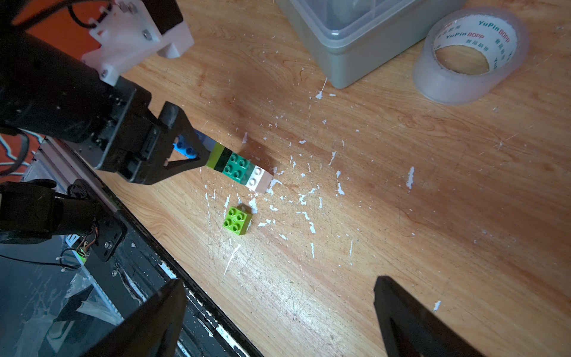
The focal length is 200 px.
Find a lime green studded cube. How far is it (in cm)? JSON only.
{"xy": [236, 222], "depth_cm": 30.3}
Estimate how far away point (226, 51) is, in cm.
40.5
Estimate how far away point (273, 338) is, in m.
0.273
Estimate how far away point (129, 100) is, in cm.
16.1
